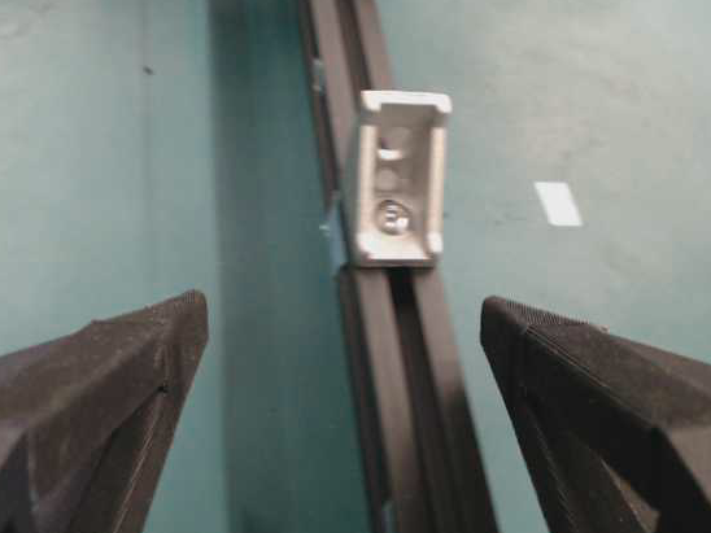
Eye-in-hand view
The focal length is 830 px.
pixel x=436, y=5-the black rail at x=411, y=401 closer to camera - The black rail at x=411, y=401
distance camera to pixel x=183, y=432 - 7.4 inches
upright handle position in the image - Can't see any upright handle
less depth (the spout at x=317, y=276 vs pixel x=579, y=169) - Not in the image
